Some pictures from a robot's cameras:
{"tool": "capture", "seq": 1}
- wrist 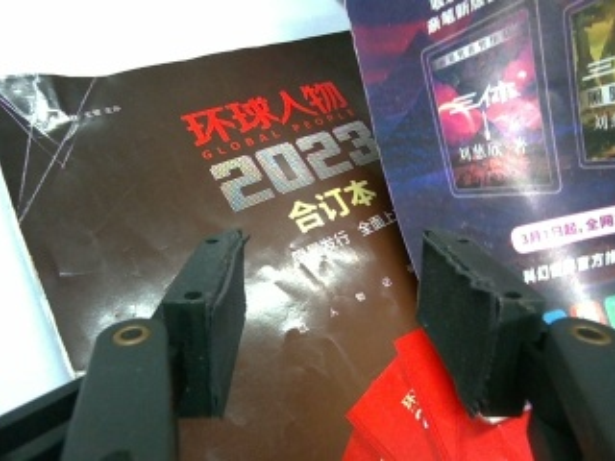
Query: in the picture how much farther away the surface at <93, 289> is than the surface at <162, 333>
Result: 6.1 cm
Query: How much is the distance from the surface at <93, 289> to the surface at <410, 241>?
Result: 11.6 cm
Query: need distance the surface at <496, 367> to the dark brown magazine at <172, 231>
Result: 11.1 cm
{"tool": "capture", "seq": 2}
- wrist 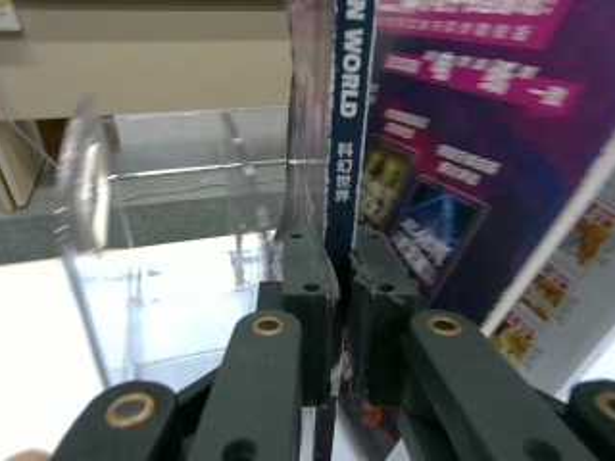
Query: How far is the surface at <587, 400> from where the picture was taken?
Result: 5.8 cm
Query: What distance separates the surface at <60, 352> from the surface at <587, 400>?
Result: 29.8 cm
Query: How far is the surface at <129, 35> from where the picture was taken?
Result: 124.2 cm
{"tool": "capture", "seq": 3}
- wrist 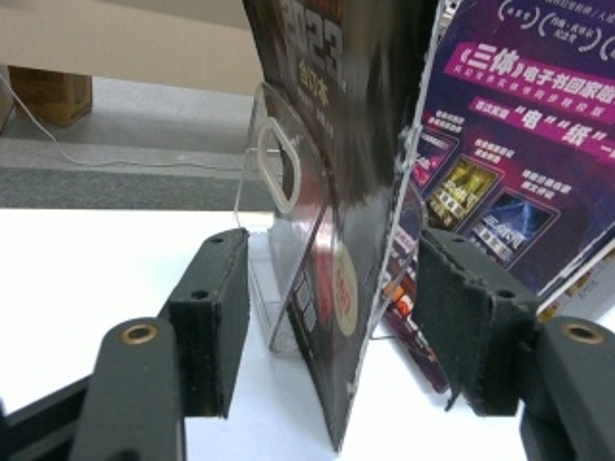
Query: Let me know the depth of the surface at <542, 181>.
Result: 26.8 cm
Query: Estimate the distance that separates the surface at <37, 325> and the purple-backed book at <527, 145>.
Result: 34.7 cm
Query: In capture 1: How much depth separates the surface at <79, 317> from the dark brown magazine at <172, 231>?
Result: 2.3 cm
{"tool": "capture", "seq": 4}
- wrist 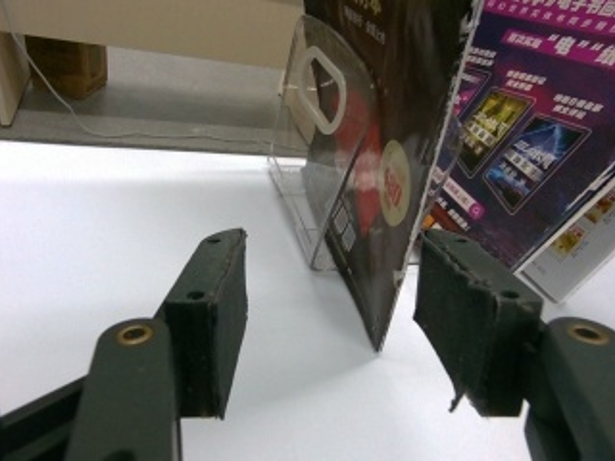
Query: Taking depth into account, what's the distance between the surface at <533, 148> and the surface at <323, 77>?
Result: 15.8 cm
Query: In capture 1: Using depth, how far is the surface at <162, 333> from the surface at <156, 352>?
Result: 0.5 cm
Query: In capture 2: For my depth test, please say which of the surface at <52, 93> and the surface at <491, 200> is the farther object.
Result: The surface at <52, 93>
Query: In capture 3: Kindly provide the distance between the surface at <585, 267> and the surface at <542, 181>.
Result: 5.8 cm
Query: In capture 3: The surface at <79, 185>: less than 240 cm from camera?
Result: Yes
